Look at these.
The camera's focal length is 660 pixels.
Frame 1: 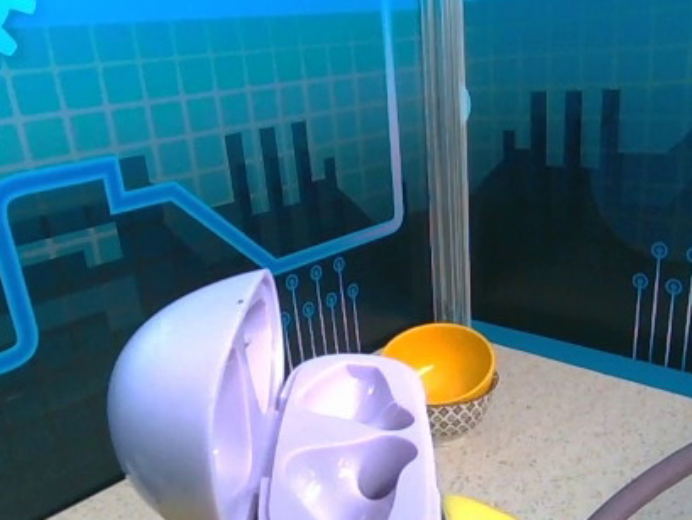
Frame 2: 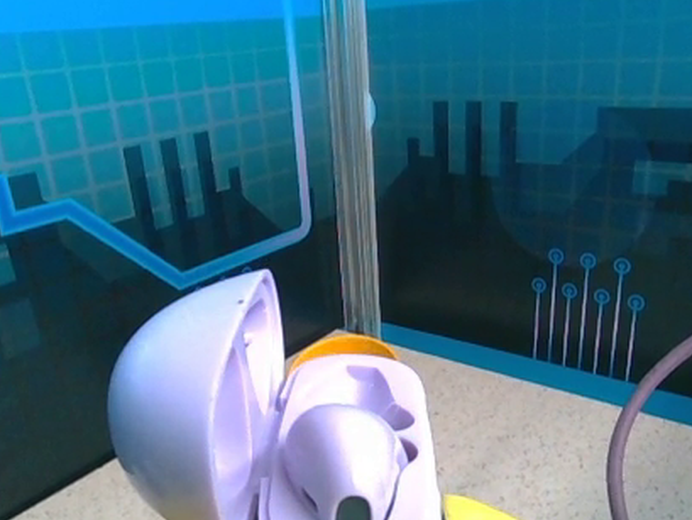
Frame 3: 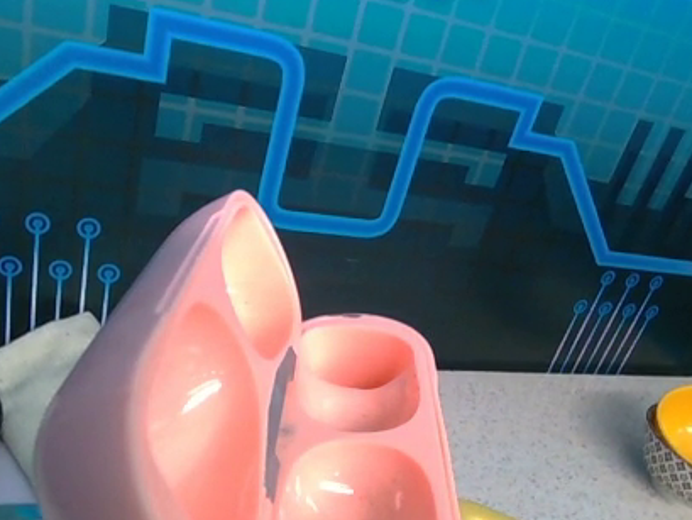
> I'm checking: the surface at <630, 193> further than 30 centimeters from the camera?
Yes.
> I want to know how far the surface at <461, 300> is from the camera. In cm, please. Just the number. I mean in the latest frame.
67.6
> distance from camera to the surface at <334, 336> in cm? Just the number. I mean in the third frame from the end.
79.7
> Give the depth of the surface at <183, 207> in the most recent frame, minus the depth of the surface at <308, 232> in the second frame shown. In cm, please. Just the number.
-32.1
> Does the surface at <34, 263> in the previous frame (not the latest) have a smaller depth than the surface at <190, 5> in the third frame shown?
No.
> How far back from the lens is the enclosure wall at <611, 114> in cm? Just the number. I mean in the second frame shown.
67.4
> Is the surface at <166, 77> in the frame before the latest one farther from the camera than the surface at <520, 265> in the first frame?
No.
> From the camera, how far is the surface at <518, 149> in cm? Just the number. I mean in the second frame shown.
74.5
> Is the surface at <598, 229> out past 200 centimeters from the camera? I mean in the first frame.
No.
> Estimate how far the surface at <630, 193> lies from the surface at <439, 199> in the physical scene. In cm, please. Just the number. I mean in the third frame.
21.8
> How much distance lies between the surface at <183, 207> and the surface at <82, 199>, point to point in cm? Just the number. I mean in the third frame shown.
7.7
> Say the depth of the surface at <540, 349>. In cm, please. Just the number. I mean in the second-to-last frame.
80.0
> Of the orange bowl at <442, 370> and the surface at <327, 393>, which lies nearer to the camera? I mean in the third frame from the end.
surface at <327, 393>
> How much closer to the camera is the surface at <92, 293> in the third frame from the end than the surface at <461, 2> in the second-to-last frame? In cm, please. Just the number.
16.0
